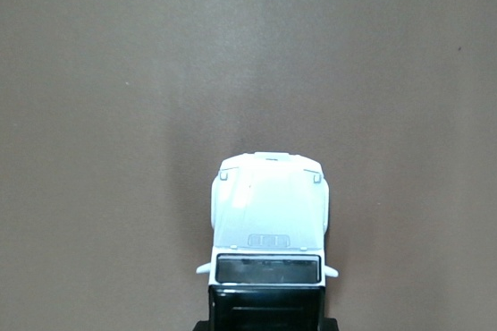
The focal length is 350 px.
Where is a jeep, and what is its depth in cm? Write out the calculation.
Position in the image: (268, 211)
Endpoints: (209, 285), (325, 284)
Size in pixels = √((325 − 209)² + (285 − 284)²) = 116 px
Physical size ≈ 4.2 cm
Distance = focal length × physical size / size in pixels = 350 × 4.2 / 116 = 12.7 cm
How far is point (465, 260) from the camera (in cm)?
18.1
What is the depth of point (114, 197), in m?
0.173
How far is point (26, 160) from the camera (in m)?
0.170
